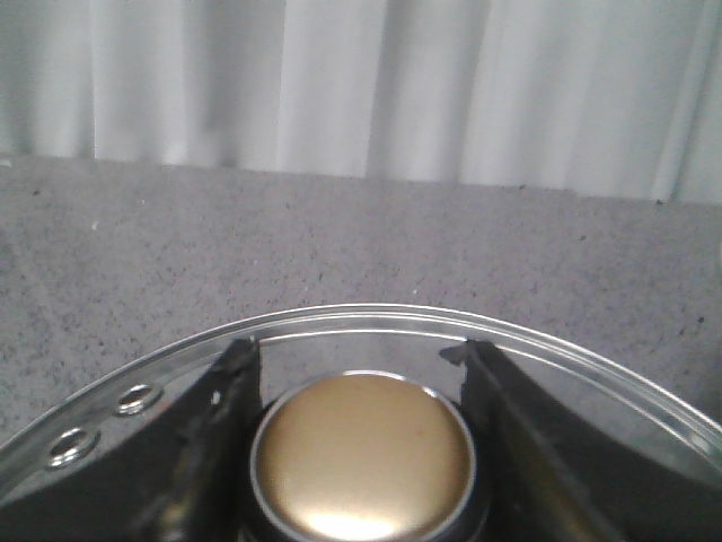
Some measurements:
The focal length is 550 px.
**Question:** Point to the gold knob. Write "none" for anything that's not in the picture.
**Answer:** (x=361, y=457)

**Question:** So is point (x=416, y=459) further from the camera than 7cm, would you say? Answer yes or no.
**Answer:** yes

